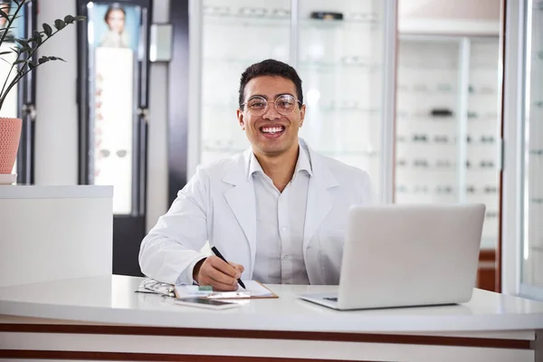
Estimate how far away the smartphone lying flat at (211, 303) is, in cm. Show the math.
Edge pixels: (174, 299), (235, 307)
Physical span: about 14.8 cm
Apparent span = sqrt((235 - 174)^2 + (307 - 299)^2) = 62 px
Focal length: about 700 px
Depth = focal length * physical span / apparent span = 700 * 14.8 / 62 = 167.1 cm
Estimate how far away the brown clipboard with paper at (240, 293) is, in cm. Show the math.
Edge pixels: (174, 293), (271, 290)
Physical span: about 25.3 cm
Apparent span = sqrt((271 - 174)^2 + (293 - 290)^2) = 97 px
Depth = focal length * physical span / apparent span = 700 * 25.3 / 97 = 182.6 cm
